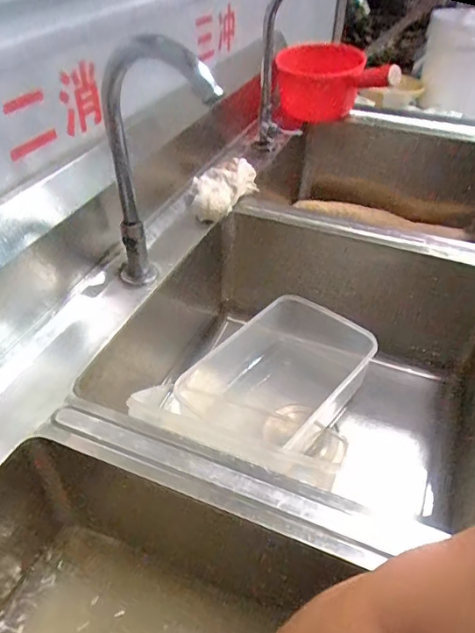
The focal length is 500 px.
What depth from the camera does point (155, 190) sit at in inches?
30.22

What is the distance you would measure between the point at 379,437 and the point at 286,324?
0.218m

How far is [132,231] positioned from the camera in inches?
23.49

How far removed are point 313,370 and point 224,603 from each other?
1.218 ft

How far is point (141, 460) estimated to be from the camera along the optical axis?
43.1 centimetres

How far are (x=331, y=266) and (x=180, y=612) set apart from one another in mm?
527

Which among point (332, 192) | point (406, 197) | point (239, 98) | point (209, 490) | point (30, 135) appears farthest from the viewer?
point (332, 192)

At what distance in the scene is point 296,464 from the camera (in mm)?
522

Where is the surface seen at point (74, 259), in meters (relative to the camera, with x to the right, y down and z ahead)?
(-0.224, -0.077, 0.683)

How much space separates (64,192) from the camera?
61.9 cm

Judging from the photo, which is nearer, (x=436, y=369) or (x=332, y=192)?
(x=436, y=369)

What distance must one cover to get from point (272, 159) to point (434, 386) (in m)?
0.542

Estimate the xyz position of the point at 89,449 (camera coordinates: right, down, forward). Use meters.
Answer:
(-0.130, 0.117, 0.441)

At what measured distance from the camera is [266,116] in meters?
0.920

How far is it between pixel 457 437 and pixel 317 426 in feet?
0.775

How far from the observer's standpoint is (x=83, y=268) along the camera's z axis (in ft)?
2.272

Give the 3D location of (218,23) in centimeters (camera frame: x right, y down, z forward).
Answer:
(-3.4, -52.8, 90.0)

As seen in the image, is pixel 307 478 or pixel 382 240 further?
pixel 382 240

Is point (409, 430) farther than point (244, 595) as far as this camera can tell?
Yes

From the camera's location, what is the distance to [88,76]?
588 millimetres

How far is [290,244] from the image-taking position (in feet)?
2.654

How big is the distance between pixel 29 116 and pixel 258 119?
19.96 inches

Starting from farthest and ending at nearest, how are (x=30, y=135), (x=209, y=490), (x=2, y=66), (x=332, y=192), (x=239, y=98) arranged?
(x=332, y=192) > (x=239, y=98) > (x=30, y=135) > (x=2, y=66) > (x=209, y=490)
